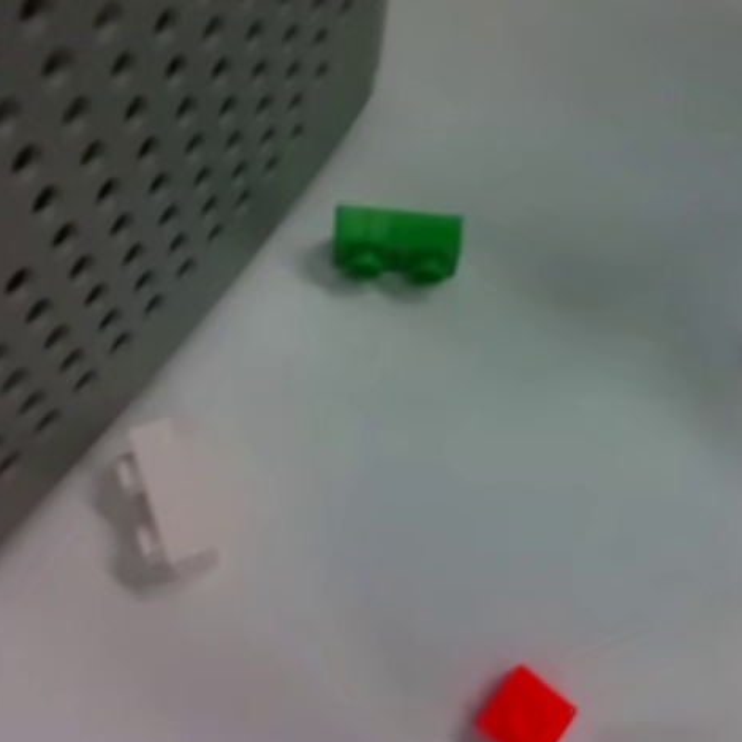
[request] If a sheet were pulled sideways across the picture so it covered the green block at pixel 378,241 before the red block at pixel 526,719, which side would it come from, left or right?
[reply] left
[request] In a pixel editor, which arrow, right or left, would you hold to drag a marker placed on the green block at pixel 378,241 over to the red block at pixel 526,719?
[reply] right
